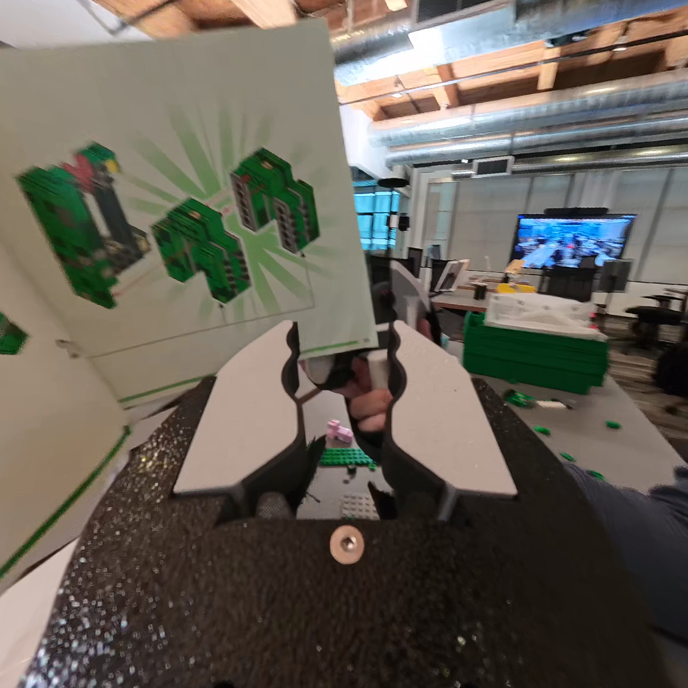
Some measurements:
distant one of the spot at pixel (x=132, y=64), the spot at pixel (x=3, y=25):
The spot at pixel (x=3, y=25)
estimated depth of the spot at pixel (x=215, y=60):
14 cm
the spot at pixel (x=675, y=353) distance from lens:
242 cm
the spot at pixel (x=488, y=626) camera distance:
4 cm
dist the spot at pixel (x=675, y=353) to the spot at pixel (x=132, y=64):
368 cm
which nearer the spot at pixel (x=397, y=490) or the spot at pixel (x=292, y=102):
The spot at pixel (x=397, y=490)
